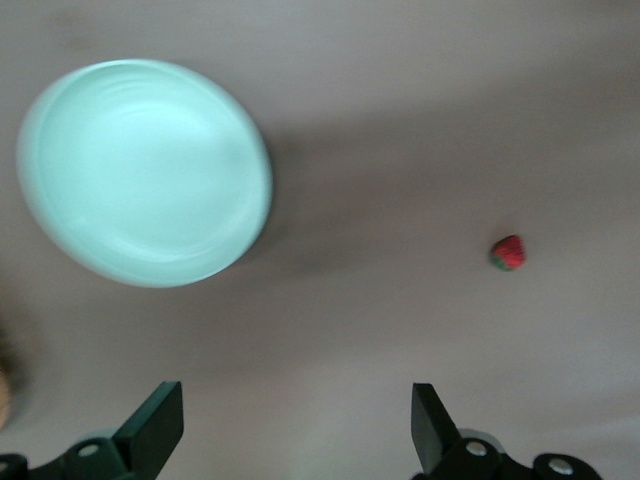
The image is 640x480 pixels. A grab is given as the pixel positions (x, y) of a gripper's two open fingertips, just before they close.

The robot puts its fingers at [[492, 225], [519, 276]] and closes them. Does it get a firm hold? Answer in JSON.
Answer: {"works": true}

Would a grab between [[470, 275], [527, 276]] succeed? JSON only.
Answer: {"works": false, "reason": "misses"}

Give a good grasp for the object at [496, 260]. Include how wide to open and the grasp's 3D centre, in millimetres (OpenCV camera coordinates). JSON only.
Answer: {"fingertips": [[481, 245], [528, 260]], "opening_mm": 61, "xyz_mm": [198, 9, 419]}

